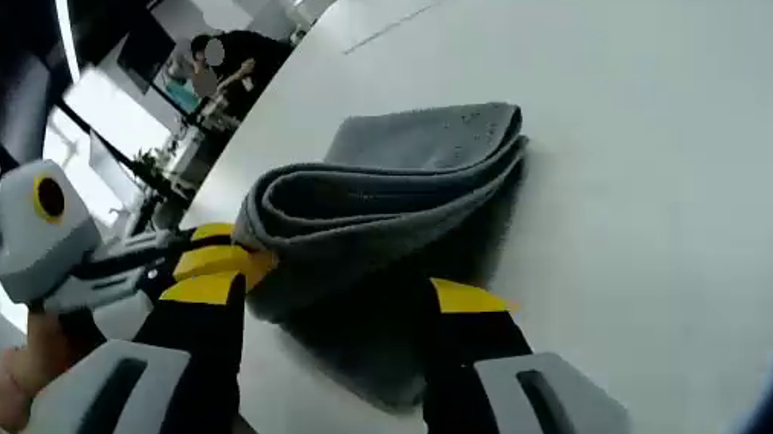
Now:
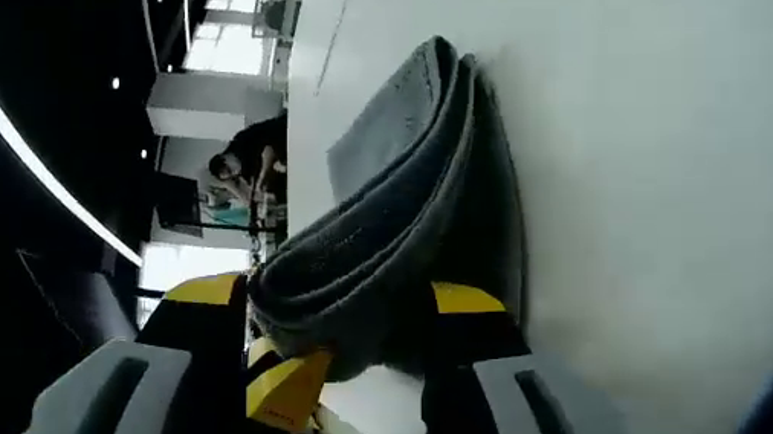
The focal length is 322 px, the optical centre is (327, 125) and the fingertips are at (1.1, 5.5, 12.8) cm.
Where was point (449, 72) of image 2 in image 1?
[509, 138]
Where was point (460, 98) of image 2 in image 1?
[503, 161]
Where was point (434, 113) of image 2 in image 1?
[484, 158]
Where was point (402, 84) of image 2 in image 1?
[468, 118]
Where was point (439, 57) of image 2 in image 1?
[510, 122]
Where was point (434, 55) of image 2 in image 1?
[508, 118]
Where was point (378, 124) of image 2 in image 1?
[427, 130]
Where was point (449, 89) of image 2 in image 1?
[502, 150]
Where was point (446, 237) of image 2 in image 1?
[429, 244]
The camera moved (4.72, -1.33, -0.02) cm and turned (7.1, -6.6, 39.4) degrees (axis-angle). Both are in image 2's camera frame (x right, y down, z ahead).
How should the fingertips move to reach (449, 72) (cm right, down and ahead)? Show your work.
Match in image 1: (509, 138)
Lens distortion: too large to triangulate
Depth by eye ~ 14.6 cm
Right of the camera ~ 5.9 cm
Down from the camera ~ -2.5 cm
Offset = (right, down, depth) - fingertips = (5.9, -2.5, 14.6) - (1.1, 5.5, 12.8) = (4.8, -8.0, 1.8) cm
Between the fingers? no
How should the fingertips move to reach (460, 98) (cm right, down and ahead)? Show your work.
Match in image 1: (503, 161)
Lens distortion: too large to triangulate
Depth by eye ~ 14.0 cm
Right of the camera ~ 6.2 cm
Down from the camera ~ -1.2 cm
Offset = (right, down, depth) - fingertips = (6.2, -1.2, 14.0) - (1.1, 5.5, 12.8) = (5.1, -6.7, 1.2) cm
Between the fingers? no
